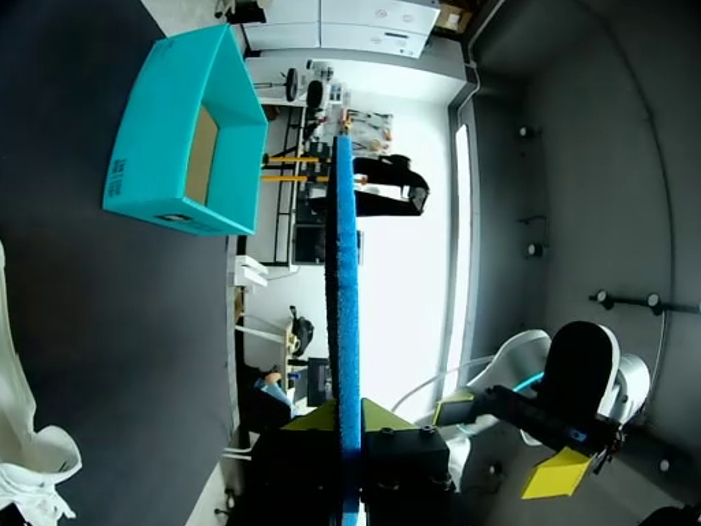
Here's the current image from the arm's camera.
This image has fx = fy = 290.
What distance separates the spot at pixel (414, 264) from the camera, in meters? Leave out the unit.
3.211
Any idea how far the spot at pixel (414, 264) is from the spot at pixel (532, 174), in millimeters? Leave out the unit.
1799
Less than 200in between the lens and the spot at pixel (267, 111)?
Yes
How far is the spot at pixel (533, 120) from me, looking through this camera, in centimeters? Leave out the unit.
259.2
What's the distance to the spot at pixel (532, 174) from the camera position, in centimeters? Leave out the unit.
275.7
